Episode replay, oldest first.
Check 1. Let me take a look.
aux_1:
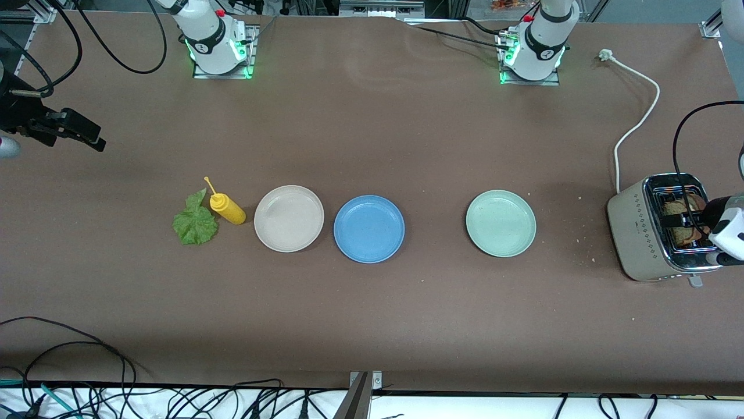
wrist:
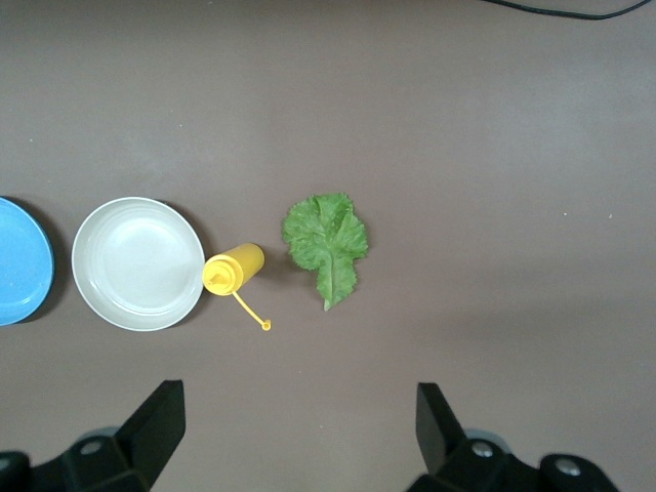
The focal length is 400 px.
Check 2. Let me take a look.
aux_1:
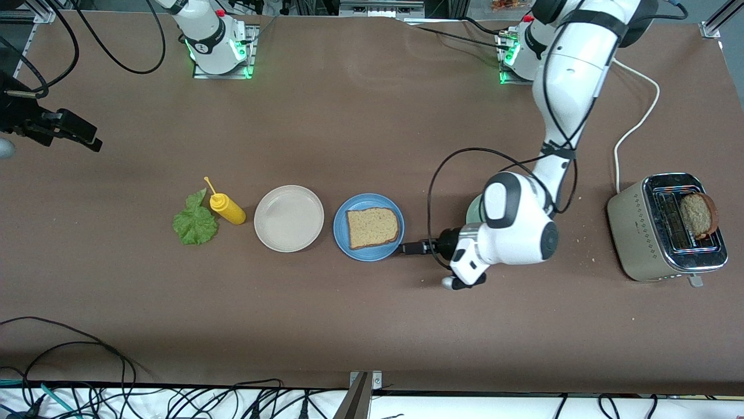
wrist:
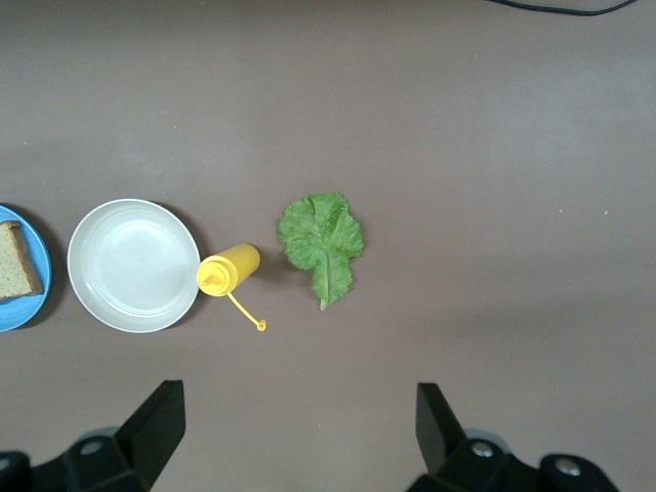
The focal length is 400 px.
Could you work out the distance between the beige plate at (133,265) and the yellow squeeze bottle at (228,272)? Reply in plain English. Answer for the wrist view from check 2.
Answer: Approximately 0.233 m.
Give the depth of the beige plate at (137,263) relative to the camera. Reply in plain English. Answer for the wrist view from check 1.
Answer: Approximately 0.594 m.
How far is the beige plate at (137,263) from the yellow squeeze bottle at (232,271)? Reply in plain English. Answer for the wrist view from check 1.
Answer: Roughly 0.234 m.
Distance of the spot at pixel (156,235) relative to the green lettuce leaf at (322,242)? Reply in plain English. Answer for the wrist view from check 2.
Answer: Close to 0.248 m.
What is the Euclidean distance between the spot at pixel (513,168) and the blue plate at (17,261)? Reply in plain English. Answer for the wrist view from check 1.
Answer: Around 0.742 m, point to point.
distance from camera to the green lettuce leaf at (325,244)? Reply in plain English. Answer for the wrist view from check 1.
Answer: The green lettuce leaf at (325,244) sits about 0.567 m away.
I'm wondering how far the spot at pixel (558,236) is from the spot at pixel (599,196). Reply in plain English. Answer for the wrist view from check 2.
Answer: approx 0.079 m
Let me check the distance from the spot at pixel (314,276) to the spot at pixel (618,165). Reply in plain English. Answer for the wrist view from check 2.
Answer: roughly 0.461 m
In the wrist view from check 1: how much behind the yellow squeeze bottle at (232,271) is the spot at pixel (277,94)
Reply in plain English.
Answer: About 0.115 m.
